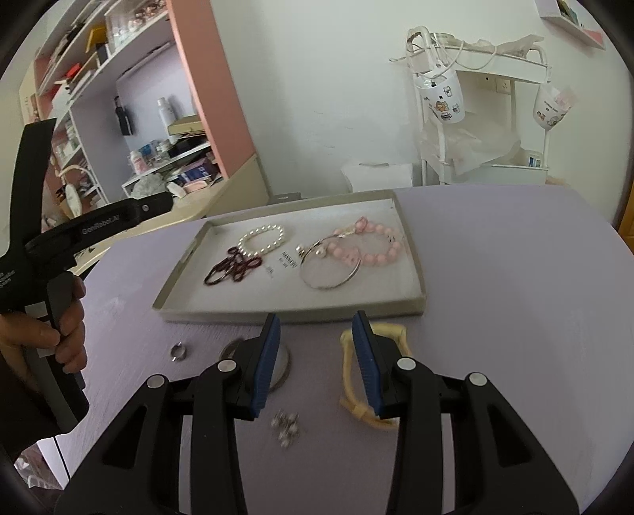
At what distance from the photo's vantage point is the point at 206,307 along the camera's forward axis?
264 mm

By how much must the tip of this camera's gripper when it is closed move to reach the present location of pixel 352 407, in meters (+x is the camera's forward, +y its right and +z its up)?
(0.011, 0.023, -0.063)

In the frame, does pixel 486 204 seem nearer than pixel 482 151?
Yes

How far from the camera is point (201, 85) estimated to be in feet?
1.60

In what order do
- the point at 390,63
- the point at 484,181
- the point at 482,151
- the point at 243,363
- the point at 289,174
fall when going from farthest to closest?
the point at 289,174 > the point at 390,63 > the point at 484,181 > the point at 482,151 > the point at 243,363

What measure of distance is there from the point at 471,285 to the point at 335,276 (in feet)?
0.47

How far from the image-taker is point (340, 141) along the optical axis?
781 millimetres

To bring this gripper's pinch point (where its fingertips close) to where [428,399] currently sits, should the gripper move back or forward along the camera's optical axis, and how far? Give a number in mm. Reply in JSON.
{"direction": "back", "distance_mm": 71}

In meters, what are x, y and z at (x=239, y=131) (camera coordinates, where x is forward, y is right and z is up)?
(0.705, -0.256, 0.418)

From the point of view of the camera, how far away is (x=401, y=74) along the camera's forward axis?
1.918 ft

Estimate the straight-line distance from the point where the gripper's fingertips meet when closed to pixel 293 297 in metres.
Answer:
0.12

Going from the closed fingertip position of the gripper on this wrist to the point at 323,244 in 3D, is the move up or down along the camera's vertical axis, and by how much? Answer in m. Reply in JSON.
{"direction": "up", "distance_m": 0.053}

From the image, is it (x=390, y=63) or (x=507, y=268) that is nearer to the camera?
(x=507, y=268)

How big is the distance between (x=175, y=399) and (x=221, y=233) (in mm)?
342

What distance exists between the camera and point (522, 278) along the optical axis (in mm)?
191

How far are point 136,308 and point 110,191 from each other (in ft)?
2.64

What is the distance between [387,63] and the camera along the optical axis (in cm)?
56.8

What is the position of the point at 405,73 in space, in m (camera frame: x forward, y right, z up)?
(0.579, 0.287, 0.591)

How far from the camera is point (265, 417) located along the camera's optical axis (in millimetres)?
160

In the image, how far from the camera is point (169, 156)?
615 mm

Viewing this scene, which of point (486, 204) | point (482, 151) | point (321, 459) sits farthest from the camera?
point (482, 151)

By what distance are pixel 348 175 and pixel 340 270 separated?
0.65 metres

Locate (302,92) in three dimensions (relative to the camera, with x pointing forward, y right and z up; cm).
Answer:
(67.4, -4.7, 54.2)

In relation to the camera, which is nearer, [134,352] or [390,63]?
[134,352]

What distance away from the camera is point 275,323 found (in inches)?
4.23

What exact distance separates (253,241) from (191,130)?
56.2 cm

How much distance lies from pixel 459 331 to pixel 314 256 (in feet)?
0.59
